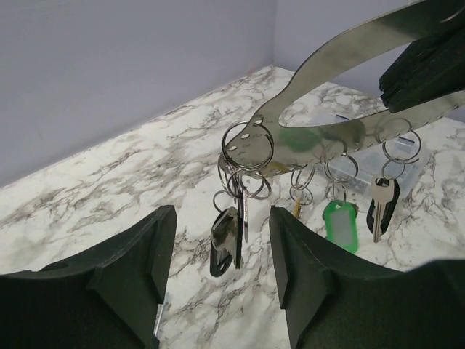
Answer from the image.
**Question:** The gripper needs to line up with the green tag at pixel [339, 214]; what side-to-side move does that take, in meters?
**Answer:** Right: 0.083 meters

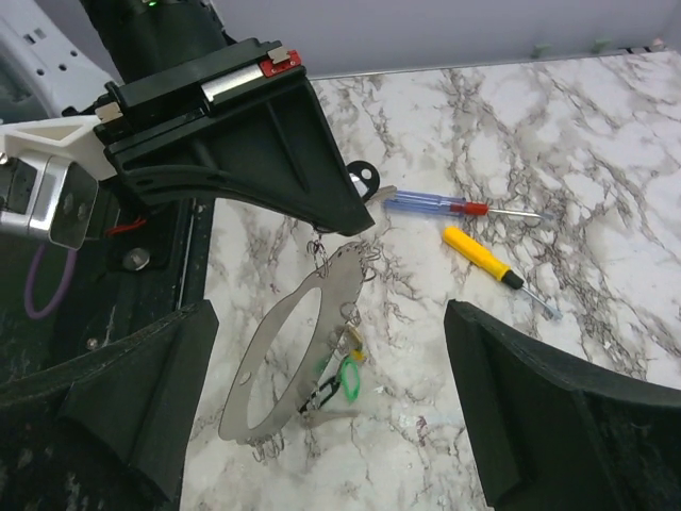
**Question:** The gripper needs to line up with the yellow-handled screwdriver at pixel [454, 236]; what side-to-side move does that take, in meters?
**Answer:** Right: 0.129 meters

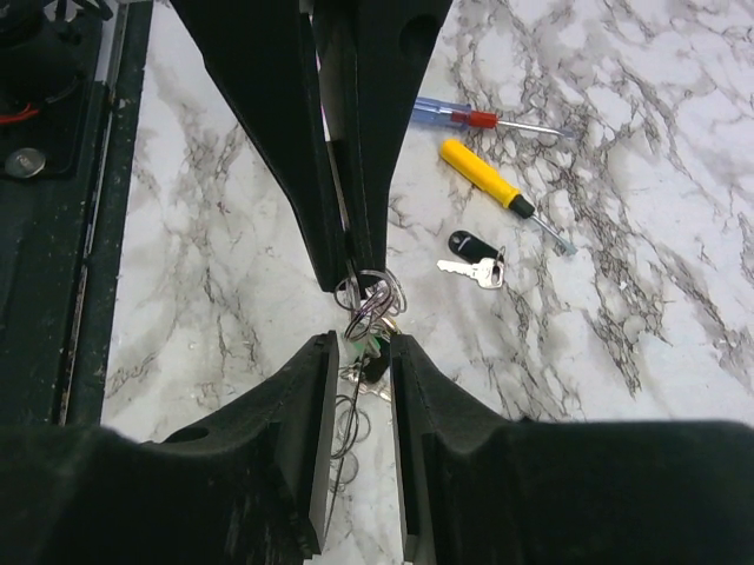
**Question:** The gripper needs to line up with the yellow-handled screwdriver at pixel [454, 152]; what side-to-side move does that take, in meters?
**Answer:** Right: 0.072 meters

